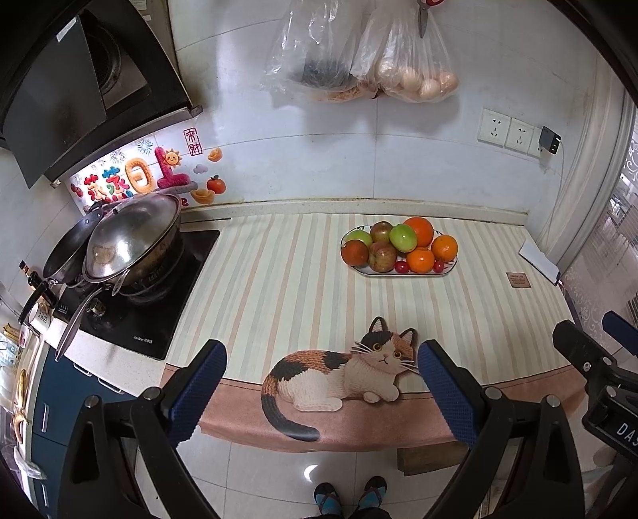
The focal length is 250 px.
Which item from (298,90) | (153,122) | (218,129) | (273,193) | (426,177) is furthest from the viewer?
(273,193)

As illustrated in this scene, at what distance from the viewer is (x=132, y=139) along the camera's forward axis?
16.17 inches

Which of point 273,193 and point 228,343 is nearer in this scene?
point 228,343

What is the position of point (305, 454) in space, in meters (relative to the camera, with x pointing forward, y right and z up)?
(0.869, -0.065, -0.819)

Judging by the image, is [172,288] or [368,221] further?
[368,221]

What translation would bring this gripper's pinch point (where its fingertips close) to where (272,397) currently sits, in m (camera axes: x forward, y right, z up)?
(0.237, -0.081, -0.177)

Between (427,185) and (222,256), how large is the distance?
0.57 metres

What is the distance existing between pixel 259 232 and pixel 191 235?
0.749ft

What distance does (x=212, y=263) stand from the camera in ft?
1.91

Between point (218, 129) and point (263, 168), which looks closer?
point (218, 129)

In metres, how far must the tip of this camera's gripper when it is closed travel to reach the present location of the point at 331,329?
0.33

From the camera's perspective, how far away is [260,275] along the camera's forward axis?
1.793 feet

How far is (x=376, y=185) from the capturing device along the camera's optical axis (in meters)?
0.61

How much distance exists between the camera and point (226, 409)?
353 millimetres

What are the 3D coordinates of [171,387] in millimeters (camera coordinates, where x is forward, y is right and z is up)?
(69, -53, -42)

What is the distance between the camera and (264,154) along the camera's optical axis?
1.835 feet

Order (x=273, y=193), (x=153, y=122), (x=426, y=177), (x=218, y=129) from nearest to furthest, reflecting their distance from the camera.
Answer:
(x=153, y=122), (x=218, y=129), (x=426, y=177), (x=273, y=193)

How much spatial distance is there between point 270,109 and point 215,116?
14.4cm

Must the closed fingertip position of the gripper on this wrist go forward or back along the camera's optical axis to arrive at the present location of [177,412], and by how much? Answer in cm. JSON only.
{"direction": "back", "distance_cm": 7.0}

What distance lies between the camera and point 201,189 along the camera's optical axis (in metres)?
0.64

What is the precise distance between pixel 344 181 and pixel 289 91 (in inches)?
10.75

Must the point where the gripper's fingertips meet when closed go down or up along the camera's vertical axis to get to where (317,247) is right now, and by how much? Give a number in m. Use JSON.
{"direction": "up", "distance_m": 0.092}

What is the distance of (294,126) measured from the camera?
1.634 ft

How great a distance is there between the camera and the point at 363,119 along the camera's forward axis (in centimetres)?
47.2

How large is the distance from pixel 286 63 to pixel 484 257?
617mm

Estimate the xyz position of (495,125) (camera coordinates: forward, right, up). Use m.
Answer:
(0.406, 0.433, 0.358)

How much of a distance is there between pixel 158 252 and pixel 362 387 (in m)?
0.48
